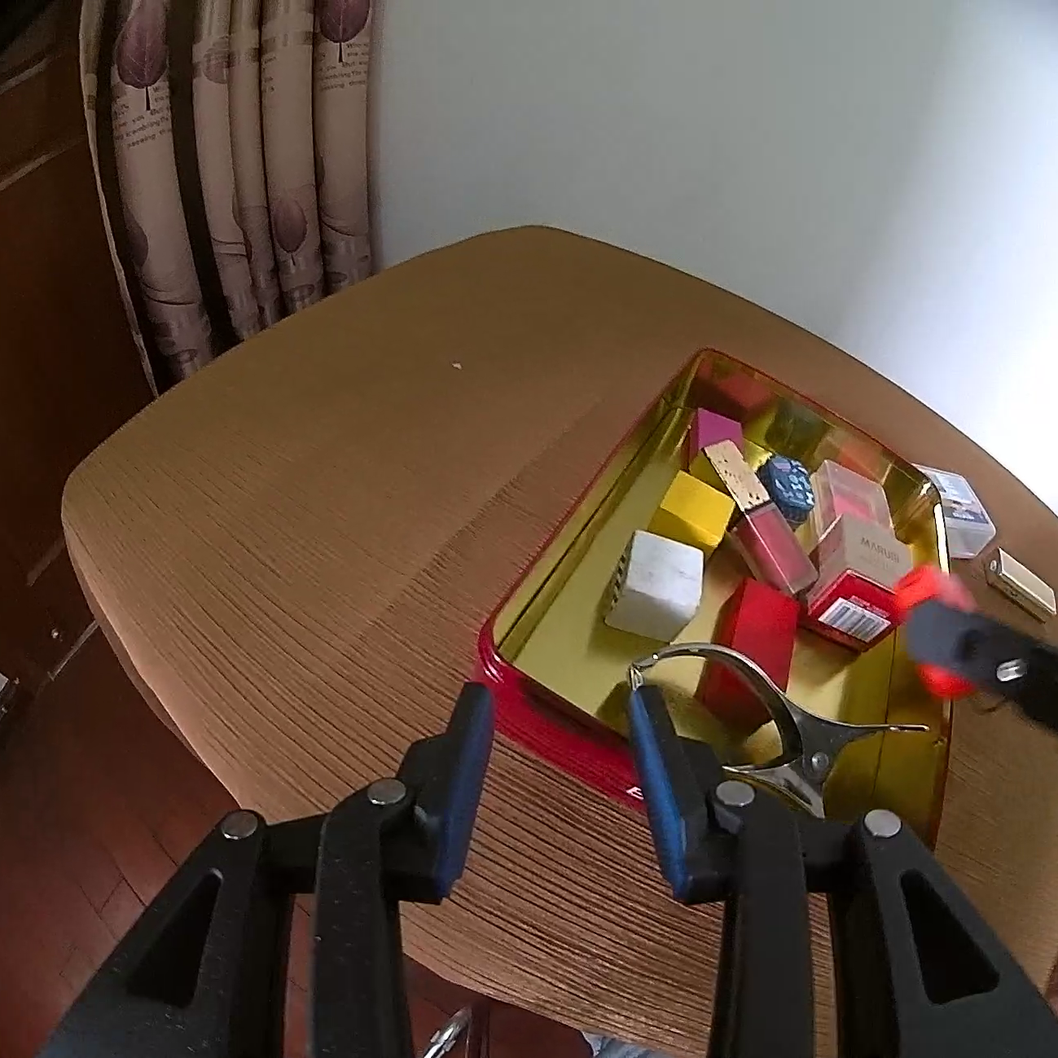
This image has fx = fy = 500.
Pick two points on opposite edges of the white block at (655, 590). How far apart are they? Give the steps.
Physical size ≈ 3.9 cm
Endpoints: (641, 635), (672, 540)
Size in the image = √((672 - 641)² + (635 - 540)²) = 100 px
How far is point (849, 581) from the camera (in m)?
0.184
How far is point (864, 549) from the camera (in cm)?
19.2
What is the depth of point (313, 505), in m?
0.215
